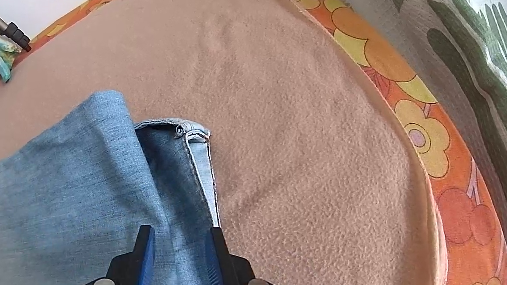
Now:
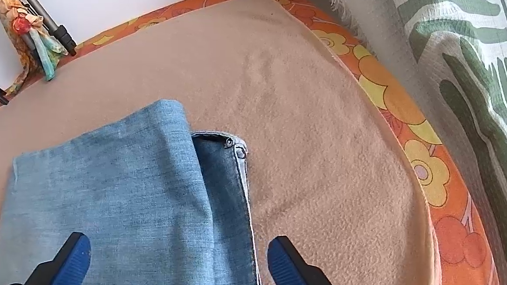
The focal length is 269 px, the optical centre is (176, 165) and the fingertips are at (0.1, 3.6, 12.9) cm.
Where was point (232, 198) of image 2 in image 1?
[190, 198]
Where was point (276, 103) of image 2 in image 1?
[239, 73]
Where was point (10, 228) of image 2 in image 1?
out of view
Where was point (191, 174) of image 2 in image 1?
[137, 177]
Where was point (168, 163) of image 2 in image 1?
[111, 167]
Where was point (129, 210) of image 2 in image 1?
[81, 223]
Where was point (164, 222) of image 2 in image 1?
[117, 234]
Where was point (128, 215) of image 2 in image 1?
[81, 229]
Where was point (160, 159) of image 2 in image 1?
[103, 162]
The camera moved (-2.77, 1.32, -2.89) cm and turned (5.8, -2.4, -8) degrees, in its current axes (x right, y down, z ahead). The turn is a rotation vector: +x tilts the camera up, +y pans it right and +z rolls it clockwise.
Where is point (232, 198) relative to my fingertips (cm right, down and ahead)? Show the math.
Match in image 1: (190, 198)
Lens distortion: small
With the camera's turn undone = (190, 198) rotated by (-5.8, 2.4, 8) degrees = (195, 229)
Parallax in x = 195 − 232 = -37 px
Pixels from centre = 195 − 176 = 19 px
Depth = (focal length × move right − pixels from centre × move ahead) / parallax = (269 × (-2.77) − 19 × (-2.89)) / (-37) = (-745.13 − (-54.91)) / (-37) = -690.22 / (-37) = 18.7 cm
Right of the camera = (x − centre x) × depth / focal length = (232 − 176) × 18.7 / 269 = 3.9 cm
Down from the camera = (y − centre y) × depth / focal length = (198 − 165) × 18.7 / 269 = 2.3 cm
From the fingertips = (right, down, depth) − fingertips = (3.9, 2.3, 18.7) − (0.1, 3.6, 12.9) = (3.8, -1.3, 5.8) cm
Between the fingers? no
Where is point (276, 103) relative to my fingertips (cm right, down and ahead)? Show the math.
Match in image 1: (239, 73)
Lens distortion: too large to triangulate
Depth ≈ 25.3 cm
Right of the camera ≈ 10.2 cm
Down from the camera ≈ -6.3 cm
From the fingertips = (right, down, depth) − fingertips = (10.2, -6.3, 25.3) − (0.1, 3.6, 12.9) = (10.1, -9.9, 12.4) cm
Between the fingers? no
